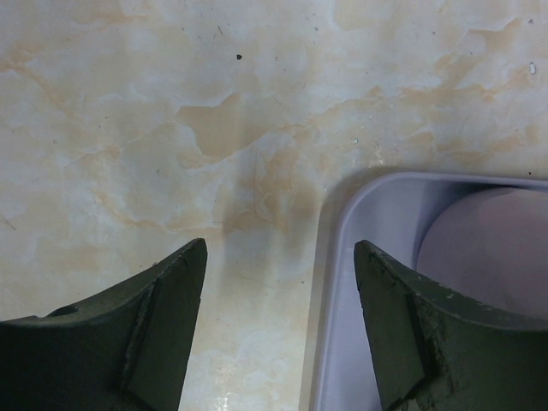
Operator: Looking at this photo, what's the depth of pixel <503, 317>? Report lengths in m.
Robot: 0.067 m
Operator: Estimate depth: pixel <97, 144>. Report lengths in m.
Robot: 0.158 m
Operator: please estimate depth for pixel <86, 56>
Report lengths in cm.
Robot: 14.9 cm
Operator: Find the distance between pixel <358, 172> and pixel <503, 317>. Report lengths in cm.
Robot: 11.6 cm
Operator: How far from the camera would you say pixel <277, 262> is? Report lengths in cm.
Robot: 18.2 cm
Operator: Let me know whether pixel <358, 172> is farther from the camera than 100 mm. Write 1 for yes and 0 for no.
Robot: 1
